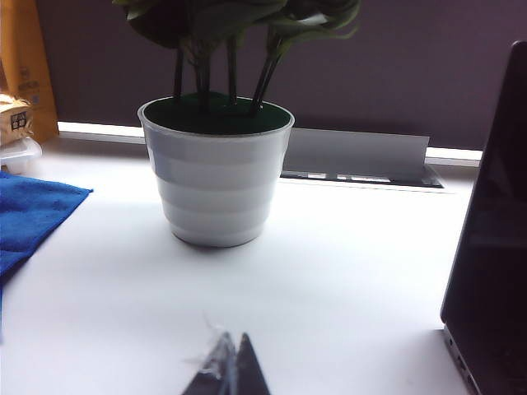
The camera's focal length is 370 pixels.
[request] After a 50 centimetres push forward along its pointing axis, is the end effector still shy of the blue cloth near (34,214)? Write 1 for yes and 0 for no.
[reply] 0
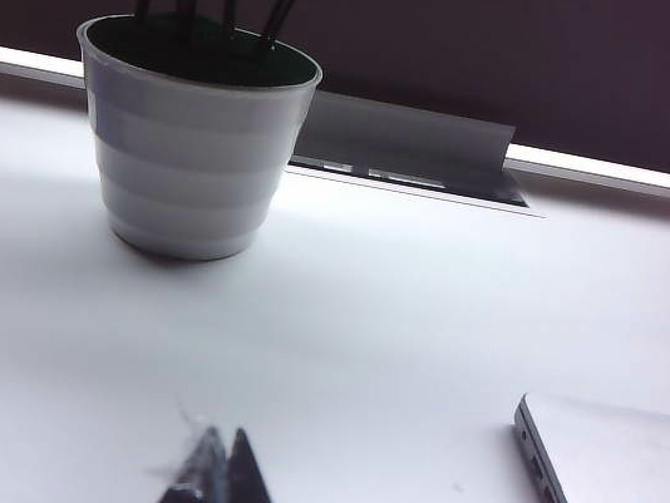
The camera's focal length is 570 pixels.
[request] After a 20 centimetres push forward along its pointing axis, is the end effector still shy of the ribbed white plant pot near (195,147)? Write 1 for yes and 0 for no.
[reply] 1
